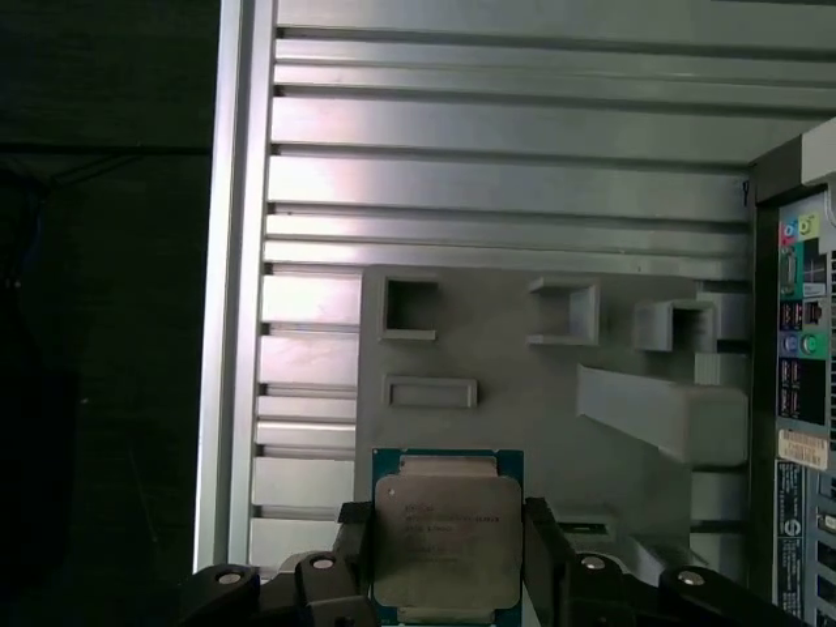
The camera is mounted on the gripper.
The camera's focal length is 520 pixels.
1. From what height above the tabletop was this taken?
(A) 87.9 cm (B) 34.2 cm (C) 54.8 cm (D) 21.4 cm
(B)
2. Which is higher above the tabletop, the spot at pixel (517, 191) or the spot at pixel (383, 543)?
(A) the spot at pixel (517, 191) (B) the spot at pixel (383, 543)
(B)
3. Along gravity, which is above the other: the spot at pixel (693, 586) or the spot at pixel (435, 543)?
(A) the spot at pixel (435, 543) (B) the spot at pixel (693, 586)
(B)
